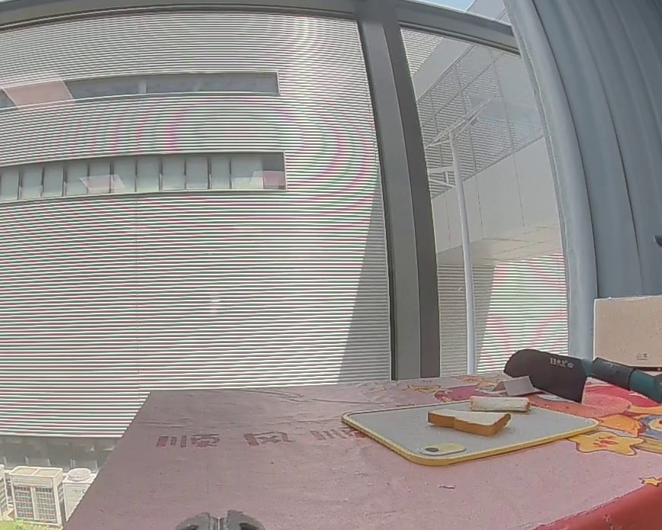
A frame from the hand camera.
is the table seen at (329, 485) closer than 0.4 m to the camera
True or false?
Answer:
True
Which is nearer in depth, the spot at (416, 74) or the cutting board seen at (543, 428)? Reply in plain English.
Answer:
That's the cutting board seen at (543, 428).
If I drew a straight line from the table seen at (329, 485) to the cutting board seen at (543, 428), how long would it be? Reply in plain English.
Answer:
About 0.27 m, straight-line.
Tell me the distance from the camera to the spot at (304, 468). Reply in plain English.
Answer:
The camera is 0.31 m from the spot at (304, 468).
